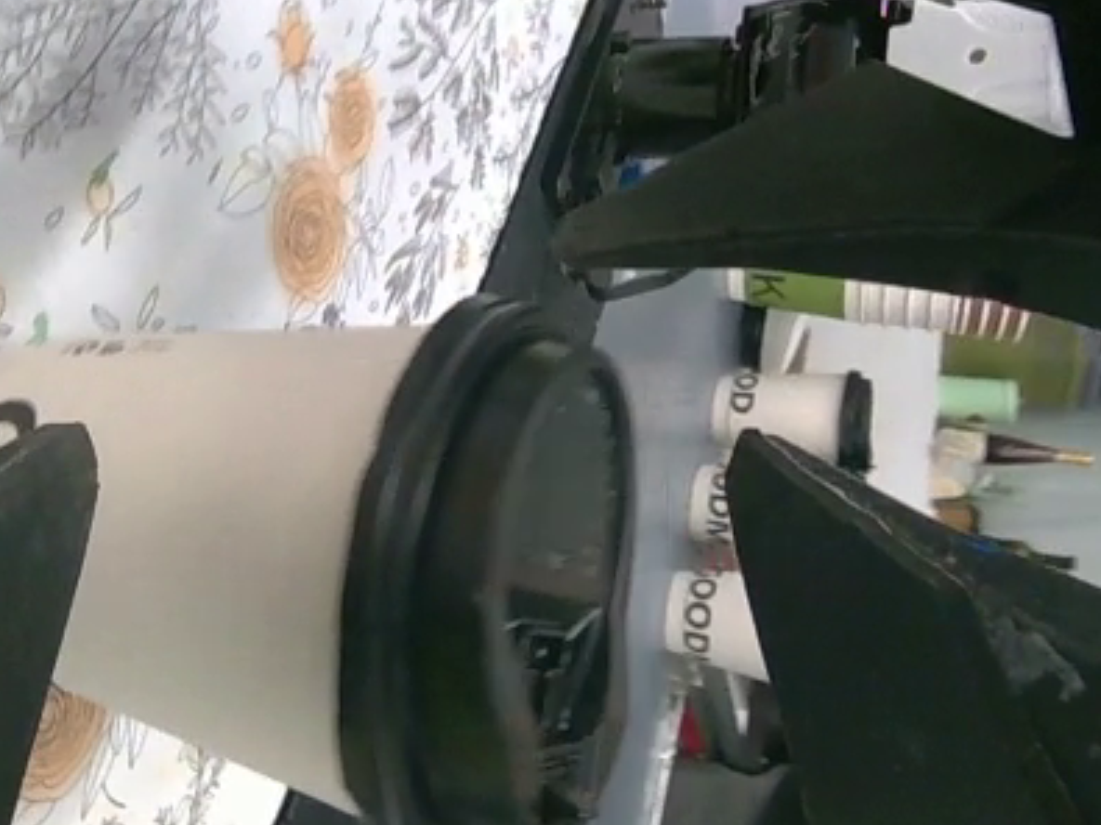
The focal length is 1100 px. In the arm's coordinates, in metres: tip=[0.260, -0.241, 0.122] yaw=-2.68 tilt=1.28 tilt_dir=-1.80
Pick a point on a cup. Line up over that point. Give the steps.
Cup: at (224, 564)
Spot straight below the gripper: (411, 454)
Offset right in the image ≈ -0.010 m
Offset up in the image ≈ -0.016 m
Image right, in the arm's axes = (cos(yaw), sin(yaw)) = (cos(-2.68), sin(-2.68)) = (-0.895, -0.445)
Image up, in the arm's axes = (-sin(yaw), cos(yaw)) = (0.445, -0.895)
Move = offset right × image right + offset up × image up = -0.010 × (-0.895, -0.445) + (-0.016) × (0.445, -0.895) = (0.002, 0.019) m
Target = tip + move = (0.260, -0.241) + (0.002, 0.019) = (0.262, -0.222) m
Length of the move = √(0.002² + 0.019²) = 0.019 m
Already lined up (within 0.02 m)? 0.019 < 0.02, so yes
